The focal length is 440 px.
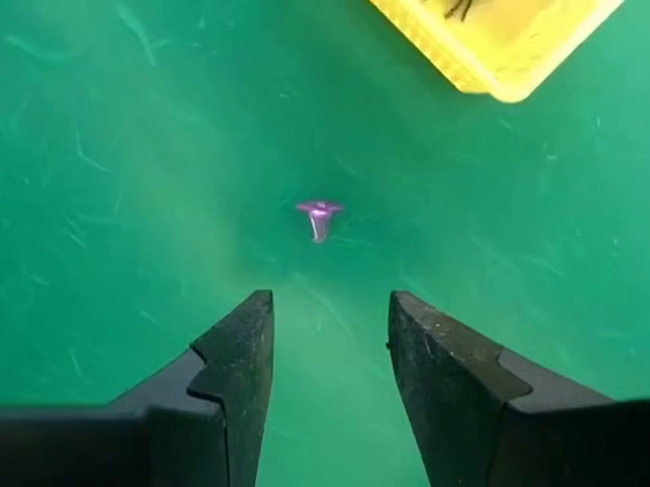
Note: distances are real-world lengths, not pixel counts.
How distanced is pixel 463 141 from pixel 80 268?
0.710 feet

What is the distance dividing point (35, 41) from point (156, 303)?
0.510 feet

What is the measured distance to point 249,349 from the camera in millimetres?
75

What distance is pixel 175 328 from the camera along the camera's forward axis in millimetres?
239

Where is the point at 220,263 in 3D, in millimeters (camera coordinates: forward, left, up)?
(236, 57, -11)

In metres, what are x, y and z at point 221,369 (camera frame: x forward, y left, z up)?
(0.067, 0.016, -0.019)

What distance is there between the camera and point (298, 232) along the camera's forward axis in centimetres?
23.5

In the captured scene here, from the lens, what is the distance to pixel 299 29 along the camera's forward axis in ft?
0.742

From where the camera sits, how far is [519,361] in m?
0.072

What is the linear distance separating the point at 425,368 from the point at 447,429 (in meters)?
0.012

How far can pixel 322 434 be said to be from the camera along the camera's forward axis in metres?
0.243

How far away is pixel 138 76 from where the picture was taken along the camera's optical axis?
0.749ft

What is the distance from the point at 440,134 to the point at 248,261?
120 millimetres

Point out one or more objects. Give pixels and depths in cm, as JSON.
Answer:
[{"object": "purple trinket", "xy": [318, 215], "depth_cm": 23.2}]

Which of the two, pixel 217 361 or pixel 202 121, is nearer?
pixel 217 361

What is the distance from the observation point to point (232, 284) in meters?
0.237

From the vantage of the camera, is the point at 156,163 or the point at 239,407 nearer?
the point at 239,407
